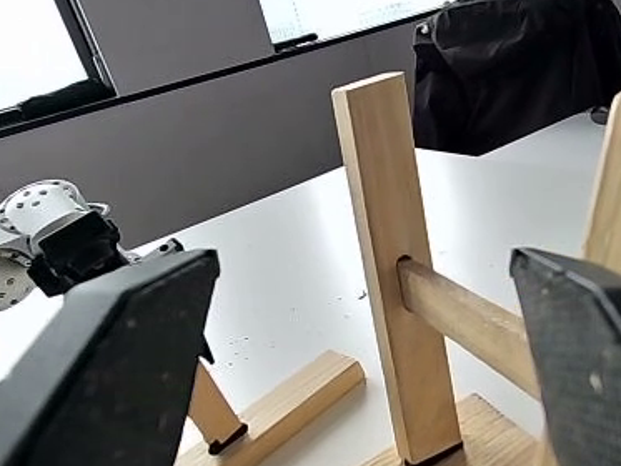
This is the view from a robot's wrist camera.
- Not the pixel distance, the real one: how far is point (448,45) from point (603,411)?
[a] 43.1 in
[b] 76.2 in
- a
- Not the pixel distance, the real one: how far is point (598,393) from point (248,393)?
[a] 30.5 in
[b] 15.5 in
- b
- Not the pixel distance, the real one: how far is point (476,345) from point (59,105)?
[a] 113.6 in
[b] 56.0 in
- b
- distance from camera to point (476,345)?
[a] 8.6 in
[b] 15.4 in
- a
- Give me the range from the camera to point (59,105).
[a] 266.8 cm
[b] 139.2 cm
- b
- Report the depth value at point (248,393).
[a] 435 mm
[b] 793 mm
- a
